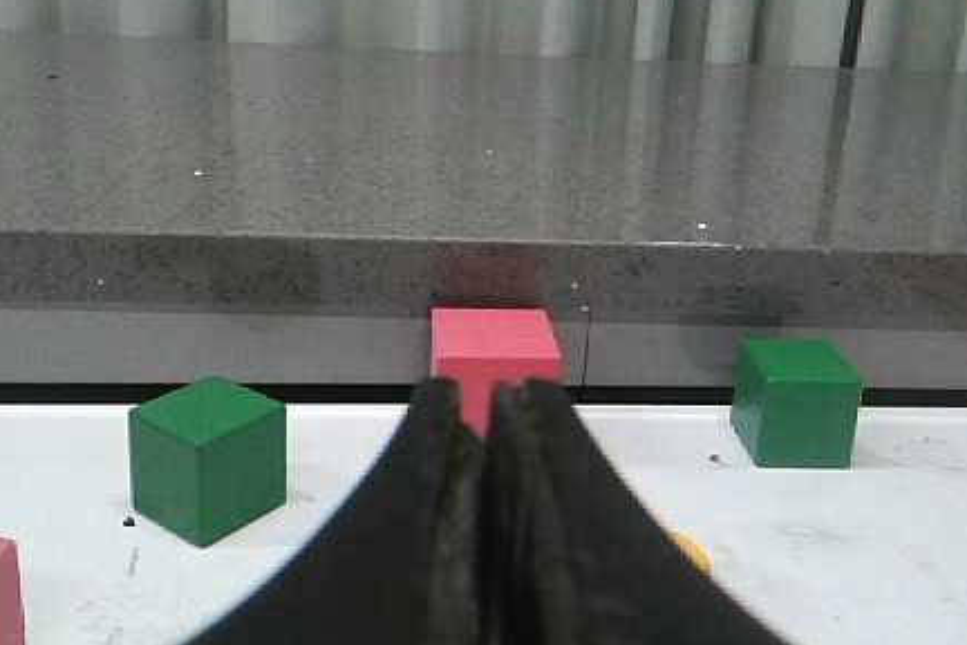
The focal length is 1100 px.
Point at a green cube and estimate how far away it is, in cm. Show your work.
Pixel: (209, 442)
Edge pixels: (207, 379), (207, 545)
Apparent span = 545 - 379 = 166 px
True span ≈ 7.2 cm
Distance = focal length · true span / apparent span = 1100 · 7.2 / 166 = 47.7 cm
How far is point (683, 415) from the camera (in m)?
0.597
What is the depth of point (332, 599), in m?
0.074
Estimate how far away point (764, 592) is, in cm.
45.4
